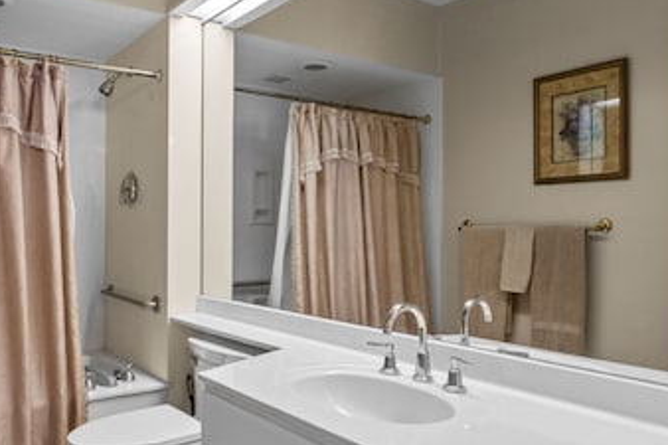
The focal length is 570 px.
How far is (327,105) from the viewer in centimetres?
196

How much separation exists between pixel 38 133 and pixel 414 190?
1520 mm

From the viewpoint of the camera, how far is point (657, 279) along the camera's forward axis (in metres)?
1.25

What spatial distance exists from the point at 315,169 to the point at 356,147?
0.19 metres

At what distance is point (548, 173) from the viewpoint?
1.41m

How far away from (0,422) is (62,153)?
1084 millimetres

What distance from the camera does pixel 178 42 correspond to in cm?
240

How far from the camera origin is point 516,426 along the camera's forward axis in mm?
1205

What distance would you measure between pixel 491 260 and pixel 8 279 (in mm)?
1760

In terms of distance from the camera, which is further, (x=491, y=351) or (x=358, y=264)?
(x=358, y=264)

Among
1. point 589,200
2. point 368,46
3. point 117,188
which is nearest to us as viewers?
point 589,200

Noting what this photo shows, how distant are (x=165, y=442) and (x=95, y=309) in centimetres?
131

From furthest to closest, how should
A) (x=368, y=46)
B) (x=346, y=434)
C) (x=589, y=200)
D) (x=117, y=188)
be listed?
(x=117, y=188) → (x=368, y=46) → (x=589, y=200) → (x=346, y=434)

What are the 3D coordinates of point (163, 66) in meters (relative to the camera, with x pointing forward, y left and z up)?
(2.40, 0.75, 0.68)

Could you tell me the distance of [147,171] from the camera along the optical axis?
2.51 metres

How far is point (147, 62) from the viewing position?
2526 mm

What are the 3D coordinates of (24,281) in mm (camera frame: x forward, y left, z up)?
(2079, 1218, -233)

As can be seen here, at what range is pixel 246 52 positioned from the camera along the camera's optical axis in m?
2.33

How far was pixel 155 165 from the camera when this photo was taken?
2.45 meters

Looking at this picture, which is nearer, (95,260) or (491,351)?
(491,351)

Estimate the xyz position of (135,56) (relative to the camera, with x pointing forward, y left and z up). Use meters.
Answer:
(2.63, 0.96, 0.80)

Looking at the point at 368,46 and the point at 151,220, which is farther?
the point at 151,220

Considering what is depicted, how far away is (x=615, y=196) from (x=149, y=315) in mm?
1942
